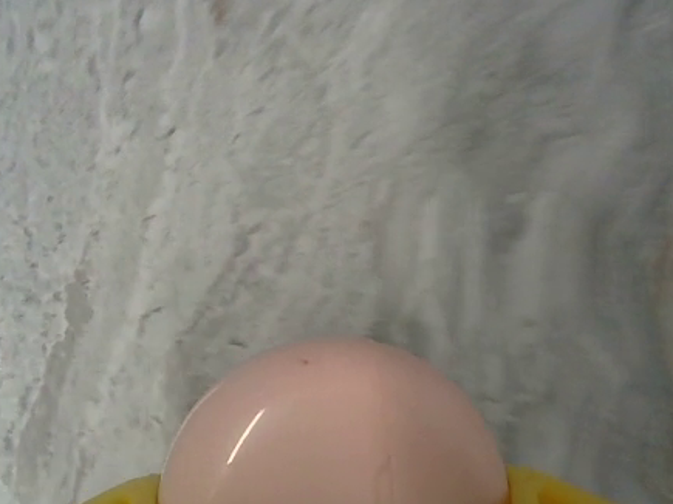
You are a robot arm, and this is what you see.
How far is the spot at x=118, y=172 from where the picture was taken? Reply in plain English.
The camera is separated from the spot at x=118, y=172 by 121 millimetres.

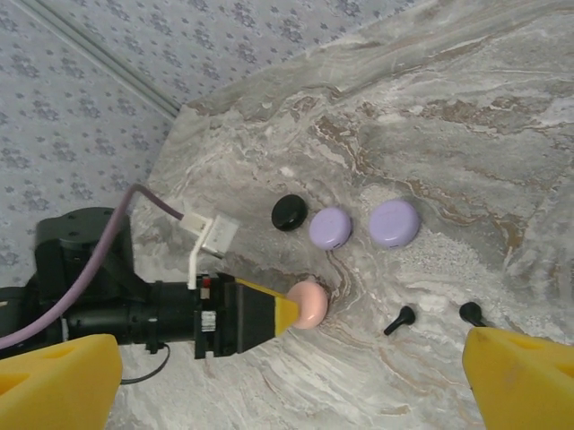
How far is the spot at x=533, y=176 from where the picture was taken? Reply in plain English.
The camera is separated from the spot at x=533, y=176 by 293 millimetres.

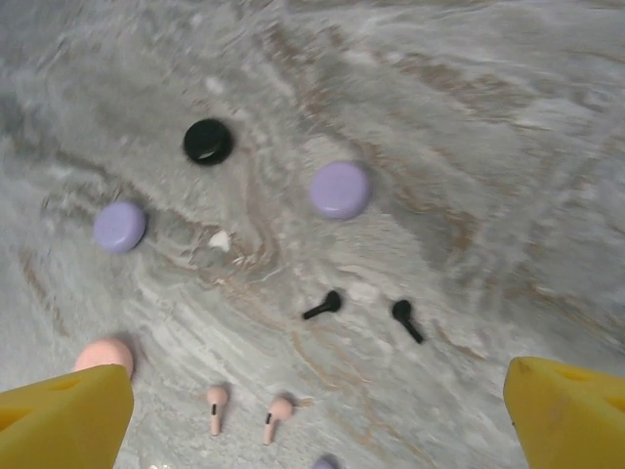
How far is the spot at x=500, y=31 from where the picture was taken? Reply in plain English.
The camera is separated from the spot at x=500, y=31 by 339 millimetres.

